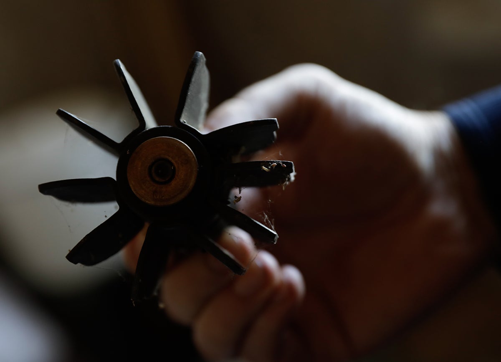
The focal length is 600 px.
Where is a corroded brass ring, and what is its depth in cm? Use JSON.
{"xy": [162, 171], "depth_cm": 21.1}
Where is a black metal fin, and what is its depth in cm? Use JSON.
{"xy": [194, 95], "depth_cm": 22.9}
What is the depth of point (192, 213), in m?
0.22
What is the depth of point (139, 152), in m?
0.21
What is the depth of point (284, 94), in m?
0.34
